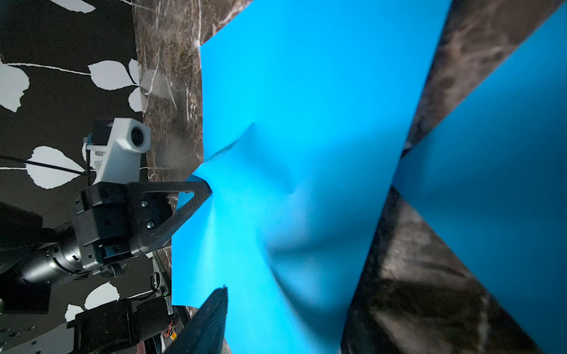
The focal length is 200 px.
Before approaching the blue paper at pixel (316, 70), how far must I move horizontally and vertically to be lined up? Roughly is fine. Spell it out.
right fifteen millimetres, up eighty-nine millimetres
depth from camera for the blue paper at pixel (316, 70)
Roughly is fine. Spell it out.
eighty-eight millimetres
